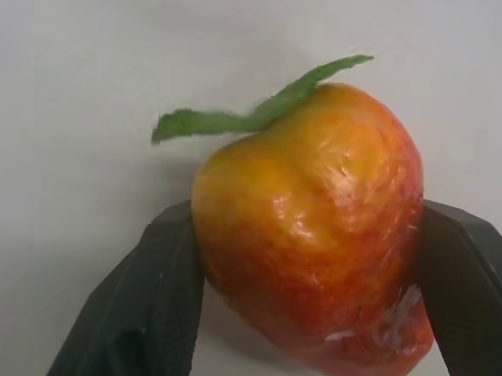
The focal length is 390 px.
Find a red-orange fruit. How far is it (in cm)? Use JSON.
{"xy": [315, 245], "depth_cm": 7.1}
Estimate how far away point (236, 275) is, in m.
0.07
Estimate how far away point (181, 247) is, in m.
0.07
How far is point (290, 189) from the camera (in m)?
0.07
